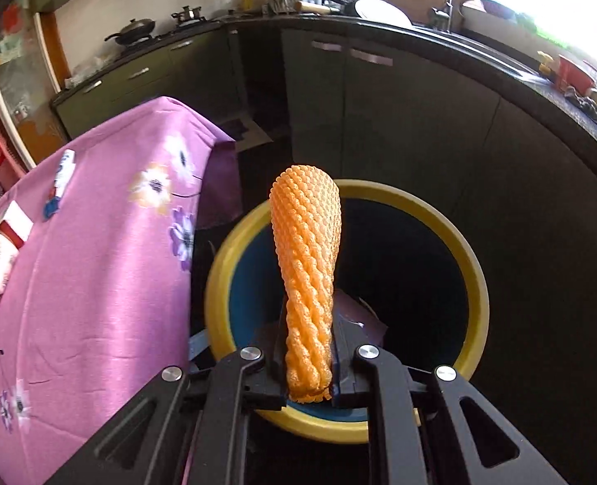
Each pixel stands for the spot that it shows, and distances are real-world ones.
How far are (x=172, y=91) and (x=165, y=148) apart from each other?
1.59m

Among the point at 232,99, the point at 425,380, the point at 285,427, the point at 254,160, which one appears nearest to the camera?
the point at 425,380

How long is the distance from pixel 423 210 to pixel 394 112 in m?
0.36

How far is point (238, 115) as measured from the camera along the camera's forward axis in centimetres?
172.2

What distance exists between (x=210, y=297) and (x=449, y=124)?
45.4 cm

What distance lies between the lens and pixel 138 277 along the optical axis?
0.542 ft

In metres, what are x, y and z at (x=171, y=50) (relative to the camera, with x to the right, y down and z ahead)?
(-0.820, -1.228, 1.126)

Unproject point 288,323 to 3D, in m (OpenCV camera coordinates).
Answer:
(-0.004, 0.029, 0.086)

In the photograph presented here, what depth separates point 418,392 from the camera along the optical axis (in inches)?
2.49

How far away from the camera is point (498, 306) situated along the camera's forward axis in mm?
400

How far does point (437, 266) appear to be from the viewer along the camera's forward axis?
22.4 cm

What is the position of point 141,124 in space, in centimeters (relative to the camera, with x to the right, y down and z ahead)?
(-22.2, -16.5, 27.9)

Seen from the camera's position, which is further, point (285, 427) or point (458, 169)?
point (458, 169)

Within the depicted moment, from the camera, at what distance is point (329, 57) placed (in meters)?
0.56

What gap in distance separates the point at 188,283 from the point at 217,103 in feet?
5.77

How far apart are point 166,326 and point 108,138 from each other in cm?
30.7

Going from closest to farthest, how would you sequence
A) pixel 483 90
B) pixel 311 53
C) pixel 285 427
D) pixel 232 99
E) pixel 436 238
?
pixel 285 427 → pixel 436 238 → pixel 483 90 → pixel 311 53 → pixel 232 99

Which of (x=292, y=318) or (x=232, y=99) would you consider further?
(x=232, y=99)

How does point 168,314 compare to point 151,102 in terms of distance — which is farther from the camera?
point 151,102

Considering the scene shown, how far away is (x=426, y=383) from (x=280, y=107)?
1187 millimetres

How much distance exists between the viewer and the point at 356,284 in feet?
1.03

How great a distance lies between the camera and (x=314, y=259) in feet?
0.34

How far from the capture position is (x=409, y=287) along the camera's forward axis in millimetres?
262
